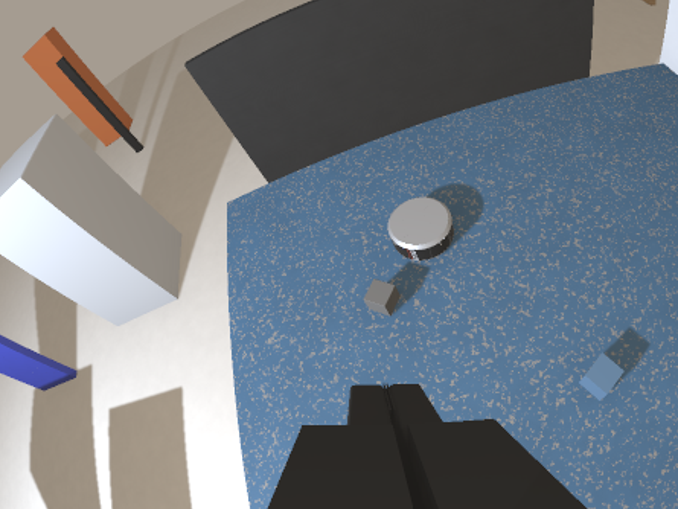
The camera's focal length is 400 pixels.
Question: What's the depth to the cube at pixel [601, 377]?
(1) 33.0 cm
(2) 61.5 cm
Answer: (1)

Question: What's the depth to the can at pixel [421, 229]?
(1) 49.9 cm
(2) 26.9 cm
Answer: (1)

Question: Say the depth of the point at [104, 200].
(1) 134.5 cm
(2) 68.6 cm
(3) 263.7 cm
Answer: (1)

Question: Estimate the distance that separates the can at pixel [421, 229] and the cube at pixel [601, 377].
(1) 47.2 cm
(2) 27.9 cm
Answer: (2)

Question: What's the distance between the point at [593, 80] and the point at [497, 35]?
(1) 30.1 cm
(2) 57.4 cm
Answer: (1)

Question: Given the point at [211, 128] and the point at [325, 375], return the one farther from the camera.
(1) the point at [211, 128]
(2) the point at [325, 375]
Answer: (1)

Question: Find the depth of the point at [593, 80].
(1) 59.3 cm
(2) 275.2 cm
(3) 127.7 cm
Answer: (1)

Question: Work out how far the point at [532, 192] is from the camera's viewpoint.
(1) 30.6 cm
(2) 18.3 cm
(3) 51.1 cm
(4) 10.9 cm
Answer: (3)

